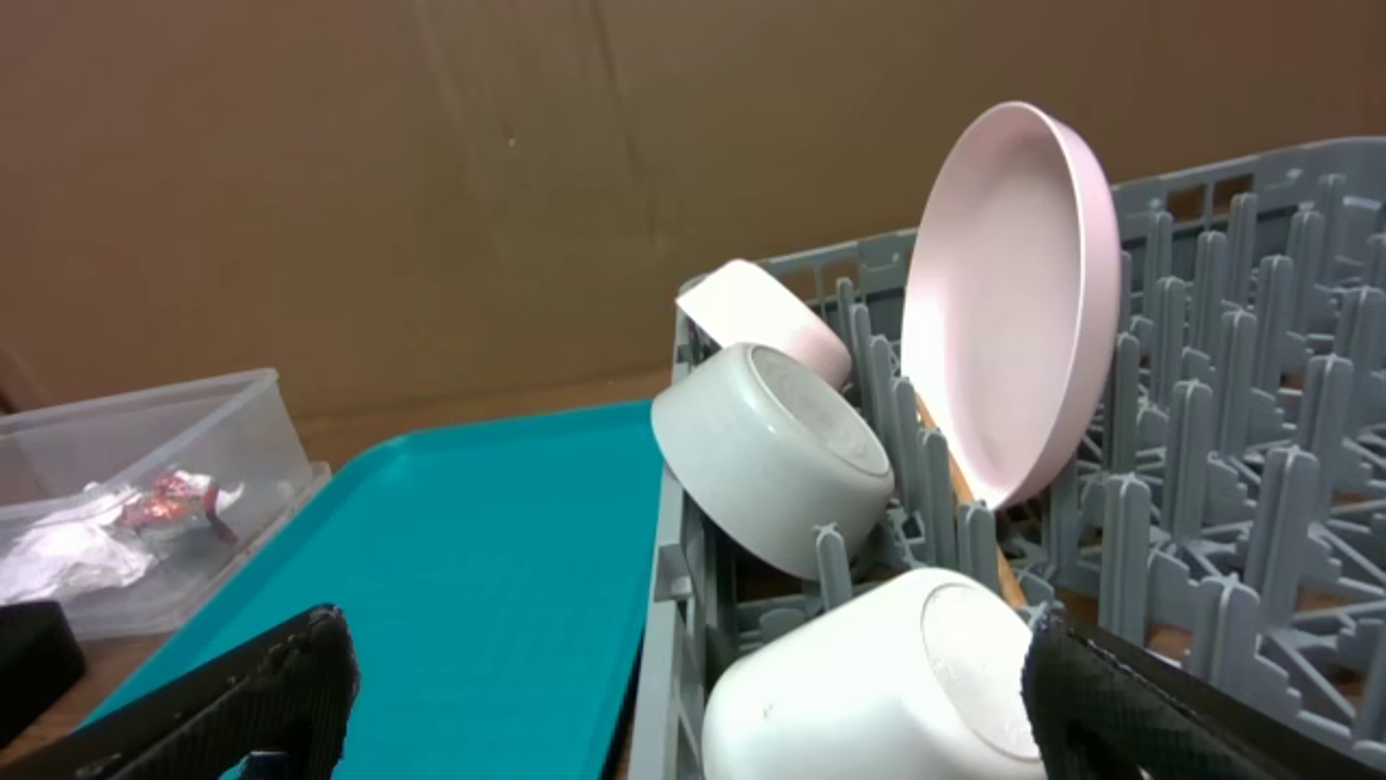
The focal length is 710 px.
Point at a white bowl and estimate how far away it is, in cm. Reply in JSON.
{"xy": [772, 451], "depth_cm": 27.2}
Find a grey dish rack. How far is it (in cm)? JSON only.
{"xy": [1205, 521], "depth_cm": 31.3}
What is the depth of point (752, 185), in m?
0.58
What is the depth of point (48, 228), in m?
0.71
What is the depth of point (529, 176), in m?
0.61
